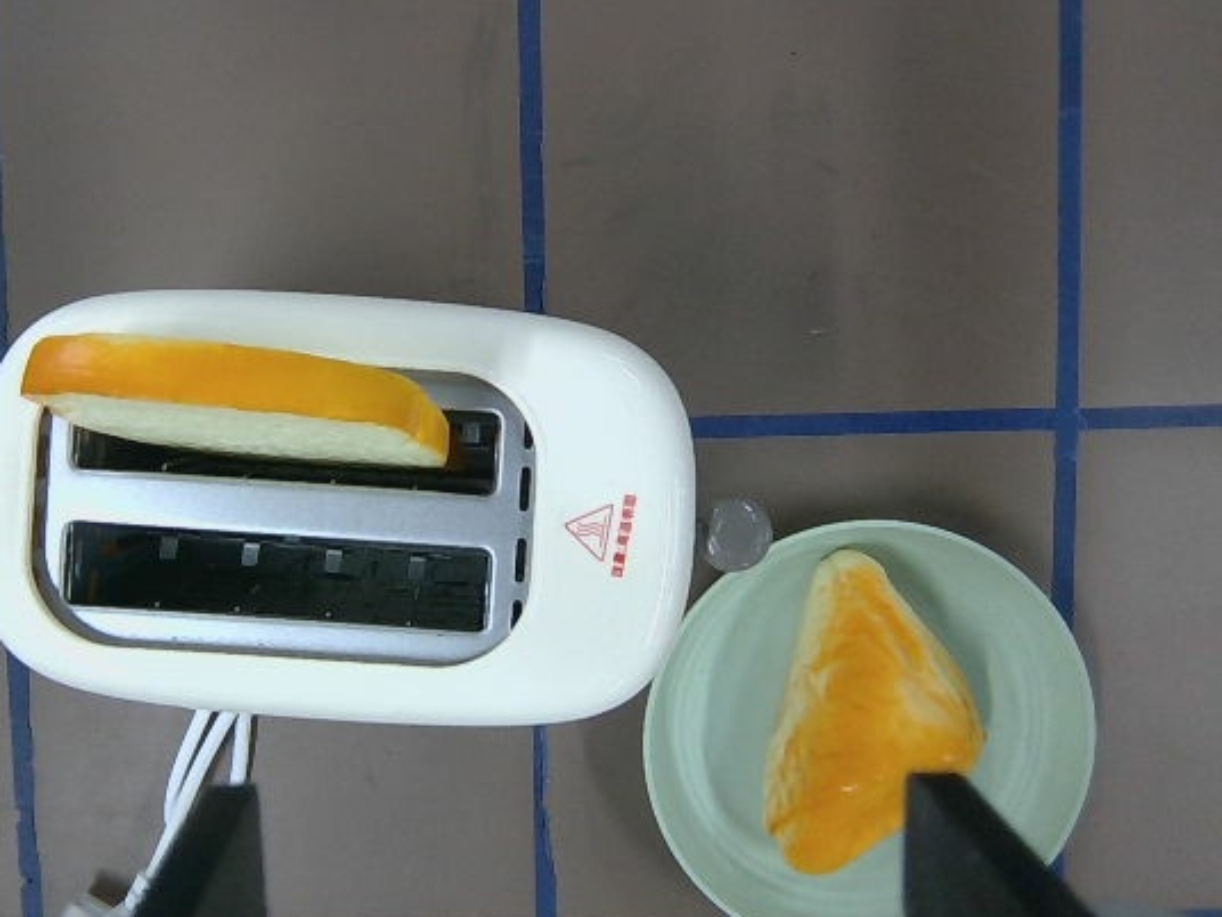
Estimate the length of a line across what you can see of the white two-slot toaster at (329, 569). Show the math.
Physical span ≈ 12.9 cm
Edge pixels: (320, 718), (347, 297)
Apparent span = √((347 - 320)² + (718 - 297)²) = 422 px
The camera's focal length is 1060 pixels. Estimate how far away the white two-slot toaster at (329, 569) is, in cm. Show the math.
Depth = focal length × physical span / apparent span = 1060 × 12.9 / 422 = 32.4 cm
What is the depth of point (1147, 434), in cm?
48.0
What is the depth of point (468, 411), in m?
0.326
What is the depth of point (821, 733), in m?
0.447
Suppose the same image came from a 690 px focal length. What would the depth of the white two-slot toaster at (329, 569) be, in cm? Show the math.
Depth = focal length × physical span / apparent span = 690 × 12.9 / 422 = 21.1 cm
